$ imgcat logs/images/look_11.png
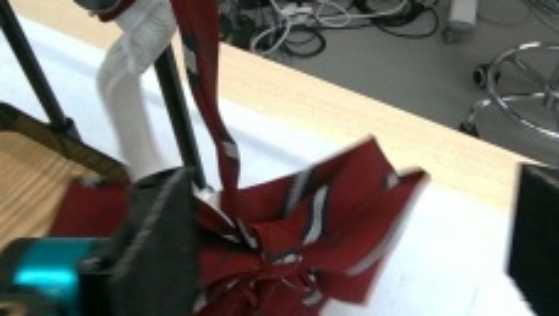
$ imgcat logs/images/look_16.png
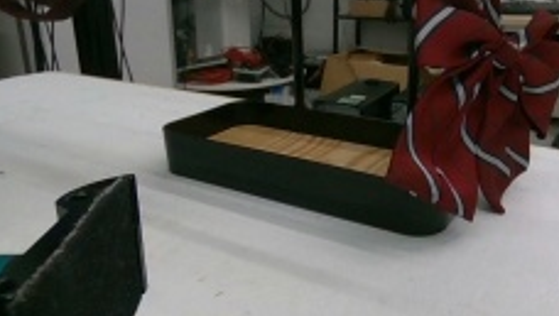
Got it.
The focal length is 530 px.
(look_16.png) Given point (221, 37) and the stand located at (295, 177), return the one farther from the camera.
Point (221, 37).
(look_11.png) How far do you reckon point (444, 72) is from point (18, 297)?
141.1 cm.
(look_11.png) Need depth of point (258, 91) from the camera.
37.1 cm.
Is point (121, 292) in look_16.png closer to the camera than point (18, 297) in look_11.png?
No.
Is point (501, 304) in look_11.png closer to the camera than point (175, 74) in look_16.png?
Yes.
